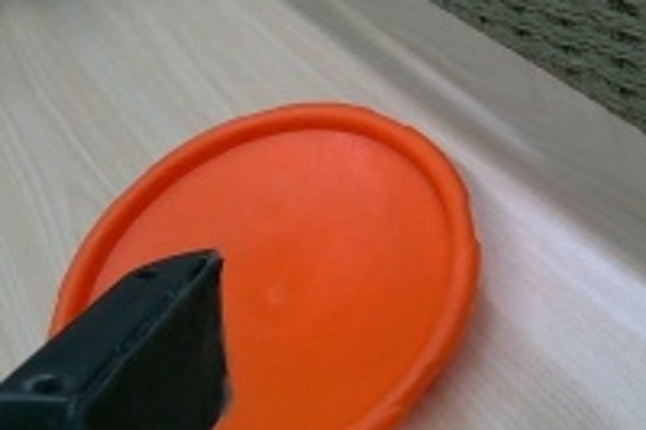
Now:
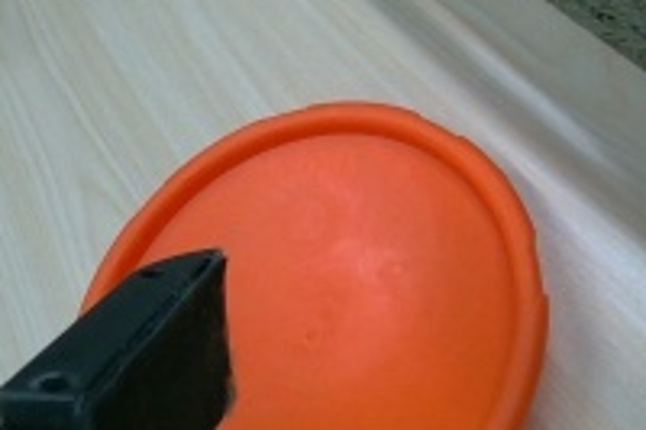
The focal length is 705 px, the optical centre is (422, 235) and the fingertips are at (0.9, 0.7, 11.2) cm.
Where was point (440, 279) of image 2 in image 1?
[388, 241]
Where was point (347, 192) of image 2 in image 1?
[307, 177]
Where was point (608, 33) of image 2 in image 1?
[528, 49]
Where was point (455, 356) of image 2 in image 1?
[399, 298]
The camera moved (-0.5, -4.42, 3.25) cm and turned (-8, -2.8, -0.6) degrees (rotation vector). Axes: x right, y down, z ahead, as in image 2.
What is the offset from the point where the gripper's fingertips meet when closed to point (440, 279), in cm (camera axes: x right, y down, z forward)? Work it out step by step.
In image 1: (388, 241)
Lens distortion: small
With the camera's turn undone = (388, 241) rotated by (8, 2.8, 0.6) degrees = (423, 142)
Shift in y = 142 - 279 = -137 px
Pixels from centre = 142 - 235 = -93 px
Depth = (focal length · move down - pixels from centre · move ahead) / shift = (705 · (-4.42) - (-93) · 3.25) / (-137) = (-3116.1 - (-302.25)) / (-137) = -2813.85 / (-137) = 20.5 cm
Right of the camera = (x - centre x) · depth / focal length = (440 - 422) · 20.5 / 705 = 0.5 cm
Down from the camera = (y - centre y) · depth / focal length = (279 - 235) · 20.5 / 705 = 1.3 cm
Offset = (right, down, depth) - fingertips = (0.5, 1.3, 20.5) - (0.9, 0.7, 11.2) = (-0.4, 0.6, 9.3) cm
Would closing now pinch that exact spot? no
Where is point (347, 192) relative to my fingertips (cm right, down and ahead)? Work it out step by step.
In image 1: (307, 177)
Lens distortion: small
With the camera's turn undone = (307, 177) rotated by (8, 2.8, 0.6) degrees = (341, 76)
Shift in y = 76 - 192 = -116 px
Pixels from centre = 76 - 235 = -159 px
Depth = (focal length · move down - pixels from centre · move ahead) / shift = (705 · (-4.42) - (-159) · 3.25) / (-116) = (-3116.1 - (-516.75)) / (-116) = -2599.35 / (-116) = 22.4 cm
Right of the camera = (x - centre x) · depth / focal length = (347 - 422) · 22.4 / 705 = -2.4 cm
Down from the camera = (y - centre y) · depth / focal length = (192 - 235) · 22.4 / 705 = -1.4 cm
Offset = (right, down, depth) - fingertips = (-2.4, -1.4, 22.4) - (0.9, 0.7, 11.2) = (-3.3, -2.1, 11.2) cm
Would closing now pinch that exact spot? no
